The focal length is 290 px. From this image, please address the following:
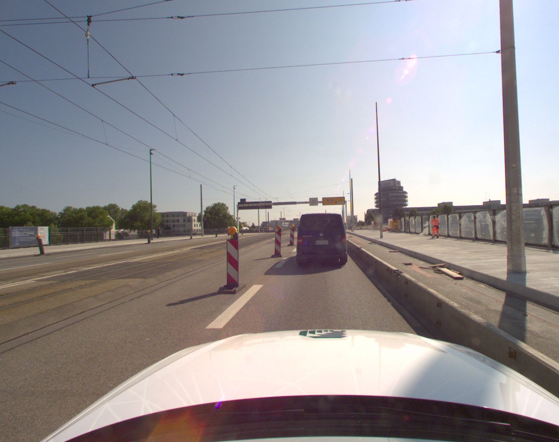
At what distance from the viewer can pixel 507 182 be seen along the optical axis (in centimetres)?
688

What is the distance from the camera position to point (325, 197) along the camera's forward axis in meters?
73.3

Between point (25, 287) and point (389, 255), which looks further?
point (389, 255)

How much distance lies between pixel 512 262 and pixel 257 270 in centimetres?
743

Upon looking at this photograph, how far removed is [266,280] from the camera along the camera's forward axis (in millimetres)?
8046

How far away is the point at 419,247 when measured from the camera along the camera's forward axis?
46.8ft

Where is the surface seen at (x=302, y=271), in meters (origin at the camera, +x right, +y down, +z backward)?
(0.79, 1.59, -9.22)

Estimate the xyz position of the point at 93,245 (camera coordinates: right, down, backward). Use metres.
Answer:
(-18.99, 2.51, -33.00)

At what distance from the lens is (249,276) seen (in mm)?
8745

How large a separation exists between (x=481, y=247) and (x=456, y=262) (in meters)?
4.68

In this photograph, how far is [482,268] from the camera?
744cm

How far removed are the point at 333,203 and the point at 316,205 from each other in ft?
15.2

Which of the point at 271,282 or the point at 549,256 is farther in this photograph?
the point at 549,256

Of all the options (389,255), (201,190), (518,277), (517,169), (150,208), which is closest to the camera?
(518,277)

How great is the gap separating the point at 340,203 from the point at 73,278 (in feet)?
222

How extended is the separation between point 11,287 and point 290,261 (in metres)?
7.79

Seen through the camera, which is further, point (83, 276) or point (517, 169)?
point (83, 276)

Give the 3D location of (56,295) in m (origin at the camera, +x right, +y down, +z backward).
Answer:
(-4.39, 1.46, -6.45)

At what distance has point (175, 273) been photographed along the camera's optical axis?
916 cm

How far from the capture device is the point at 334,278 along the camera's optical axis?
7.71 m

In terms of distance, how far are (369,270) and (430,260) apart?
3.74 meters

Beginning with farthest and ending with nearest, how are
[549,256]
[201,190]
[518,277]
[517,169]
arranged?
[201,190] > [549,256] > [517,169] > [518,277]

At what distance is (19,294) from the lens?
271 inches
